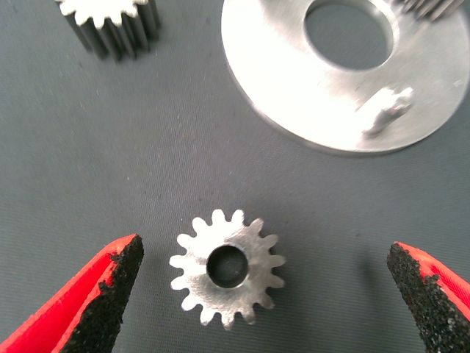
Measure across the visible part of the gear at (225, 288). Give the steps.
Real size ≈ 3.7 cm
Edge pixels: (224, 328), (228, 221)
Apparent size = √((228 - 224)² + (328 - 221)²) = 107 px
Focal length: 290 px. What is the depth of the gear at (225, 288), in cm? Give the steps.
Depth = focal length · real size / apparent size = 290 · 3.7 / 107 = 10.0 cm
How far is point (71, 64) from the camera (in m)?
0.139
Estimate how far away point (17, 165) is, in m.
0.126
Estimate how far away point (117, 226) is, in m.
0.123
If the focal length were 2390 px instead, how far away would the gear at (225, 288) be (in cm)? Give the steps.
Depth = focal length · real size / apparent size = 2390 · 3.7 / 107 = 82.6 cm
